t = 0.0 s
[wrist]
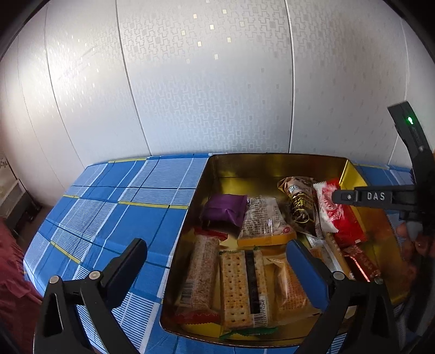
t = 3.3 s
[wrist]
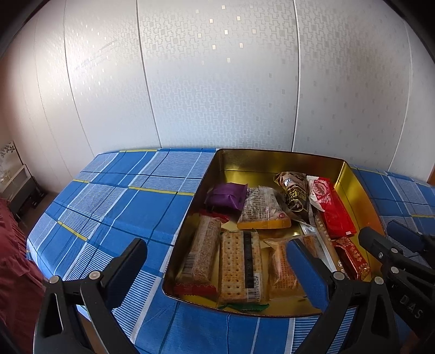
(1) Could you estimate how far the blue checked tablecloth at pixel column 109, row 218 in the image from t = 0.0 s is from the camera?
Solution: Roughly 28.0 centimeters.
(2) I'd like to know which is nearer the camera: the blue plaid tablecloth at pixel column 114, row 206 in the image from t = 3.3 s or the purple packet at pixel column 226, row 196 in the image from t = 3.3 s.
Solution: The purple packet sits closer.
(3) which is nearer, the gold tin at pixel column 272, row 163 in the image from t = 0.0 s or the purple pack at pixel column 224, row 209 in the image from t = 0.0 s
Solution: Looks like the purple pack.
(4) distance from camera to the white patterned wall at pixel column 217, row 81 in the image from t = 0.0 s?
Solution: Around 31.1 centimeters.
